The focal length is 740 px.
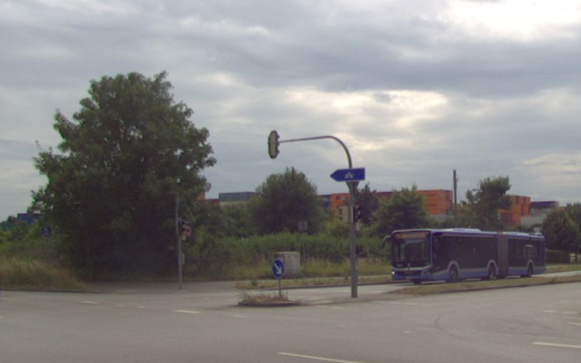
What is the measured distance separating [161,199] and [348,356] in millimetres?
26353

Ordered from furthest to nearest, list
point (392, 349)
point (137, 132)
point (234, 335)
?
point (137, 132), point (234, 335), point (392, 349)

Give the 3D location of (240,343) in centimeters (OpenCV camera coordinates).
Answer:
(-88, 277, 1299)

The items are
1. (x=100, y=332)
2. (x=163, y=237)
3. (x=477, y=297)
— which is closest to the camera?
(x=100, y=332)

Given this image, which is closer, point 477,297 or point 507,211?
point 477,297

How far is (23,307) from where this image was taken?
23.5m

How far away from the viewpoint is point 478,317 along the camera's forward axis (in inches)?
687

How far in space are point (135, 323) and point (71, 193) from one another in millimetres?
22097

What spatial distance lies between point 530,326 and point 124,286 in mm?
24184

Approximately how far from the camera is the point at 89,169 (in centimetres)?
3617

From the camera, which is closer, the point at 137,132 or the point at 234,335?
the point at 234,335

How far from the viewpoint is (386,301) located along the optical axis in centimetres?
2369

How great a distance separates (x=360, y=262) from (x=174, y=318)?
32575mm

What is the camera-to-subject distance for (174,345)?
1284cm

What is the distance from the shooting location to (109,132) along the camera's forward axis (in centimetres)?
3811

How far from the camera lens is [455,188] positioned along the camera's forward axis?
199ft

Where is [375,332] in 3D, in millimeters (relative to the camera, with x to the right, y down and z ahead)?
(1679, 2911, 14512)

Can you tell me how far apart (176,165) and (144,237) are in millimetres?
3906

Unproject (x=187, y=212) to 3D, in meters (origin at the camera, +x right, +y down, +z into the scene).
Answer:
(-5.22, 1.58, 38.68)

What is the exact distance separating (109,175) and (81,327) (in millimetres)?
20988

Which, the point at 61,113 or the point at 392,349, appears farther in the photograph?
the point at 61,113

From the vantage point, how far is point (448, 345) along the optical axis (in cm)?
1211

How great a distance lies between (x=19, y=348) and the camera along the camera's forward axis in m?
13.0
